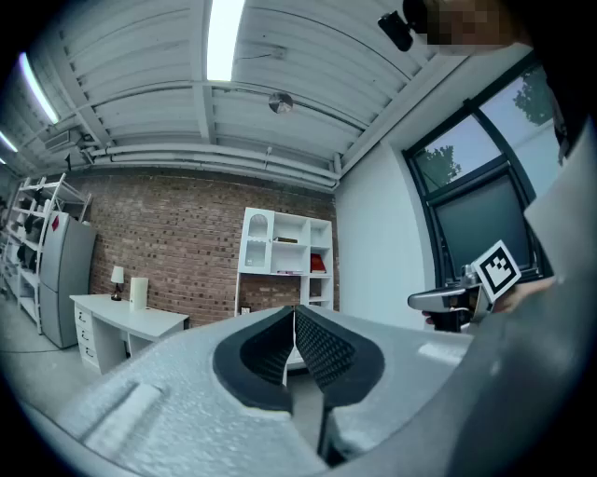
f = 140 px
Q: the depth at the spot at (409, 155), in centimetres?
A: 127.6
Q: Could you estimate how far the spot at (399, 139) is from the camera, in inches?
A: 46.8
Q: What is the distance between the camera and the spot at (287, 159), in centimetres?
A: 154.3
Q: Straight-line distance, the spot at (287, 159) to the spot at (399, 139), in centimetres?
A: 132.1
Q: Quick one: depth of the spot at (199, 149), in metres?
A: 1.259
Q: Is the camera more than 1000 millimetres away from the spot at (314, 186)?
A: yep
